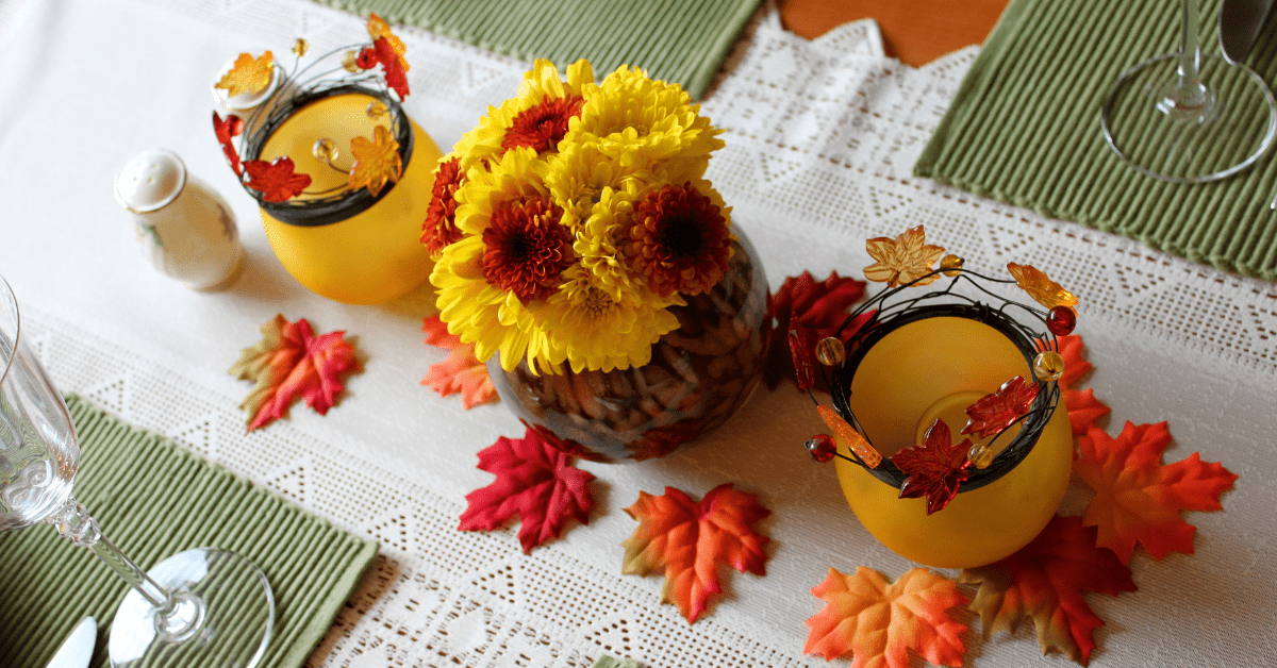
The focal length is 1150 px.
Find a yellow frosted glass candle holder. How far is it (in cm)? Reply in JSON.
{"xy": [943, 388], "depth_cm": 51.5}
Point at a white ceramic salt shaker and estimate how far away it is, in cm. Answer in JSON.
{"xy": [180, 221], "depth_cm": 61.8}
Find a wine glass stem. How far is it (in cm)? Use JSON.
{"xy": [106, 551], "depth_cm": 50.7}
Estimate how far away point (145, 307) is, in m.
0.662
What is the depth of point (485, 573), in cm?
55.9
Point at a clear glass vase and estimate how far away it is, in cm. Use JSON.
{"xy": [662, 383], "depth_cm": 49.1}
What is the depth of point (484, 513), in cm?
57.0
